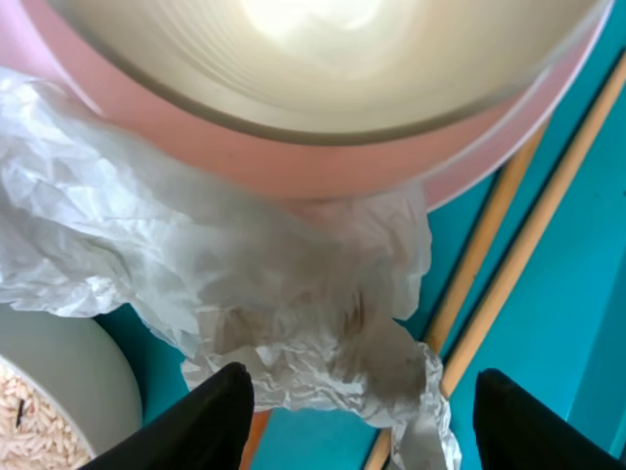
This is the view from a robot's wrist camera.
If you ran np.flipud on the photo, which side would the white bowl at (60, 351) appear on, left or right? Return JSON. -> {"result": "left"}
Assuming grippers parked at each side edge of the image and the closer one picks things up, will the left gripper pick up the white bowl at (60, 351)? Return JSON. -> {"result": "yes"}
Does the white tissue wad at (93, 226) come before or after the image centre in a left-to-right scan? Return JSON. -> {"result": "before"}
